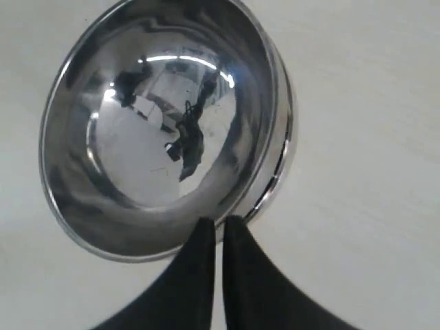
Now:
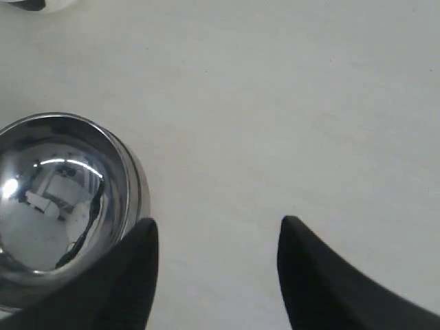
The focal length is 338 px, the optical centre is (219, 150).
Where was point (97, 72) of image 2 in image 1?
out of view
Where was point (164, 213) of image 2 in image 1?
[297, 139]
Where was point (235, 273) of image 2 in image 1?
[404, 236]
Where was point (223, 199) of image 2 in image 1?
[393, 126]
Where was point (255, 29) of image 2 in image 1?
out of view
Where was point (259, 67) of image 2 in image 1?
out of view
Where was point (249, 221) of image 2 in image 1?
[437, 164]
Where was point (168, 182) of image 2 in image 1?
[305, 96]
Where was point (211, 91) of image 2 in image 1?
out of view
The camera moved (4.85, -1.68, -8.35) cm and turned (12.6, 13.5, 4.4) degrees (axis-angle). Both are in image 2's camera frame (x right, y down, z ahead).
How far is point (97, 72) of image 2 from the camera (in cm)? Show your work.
In image 1: out of view, so can't triangulate
Estimated depth ≈ 36.6 cm
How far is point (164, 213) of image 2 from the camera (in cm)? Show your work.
In image 1: (297, 139)
Lens distortion: small
Corrected for the turn = (297, 139) rotated by (-12.6, -13.5, -4.4) degrees = (218, 211)
Parallax in x = 218 - 164 = 54 px
Pixels from centre = 218 - 219 = -1 px
Depth = (focal length * move right - pixels from centre * move ahead) / parallax = (338 * 4.85 - (-1) * (-8.35)) / 54 = (1639.3 - 8.35) / 54 = 1630.95 / 54 = 30.2 cm
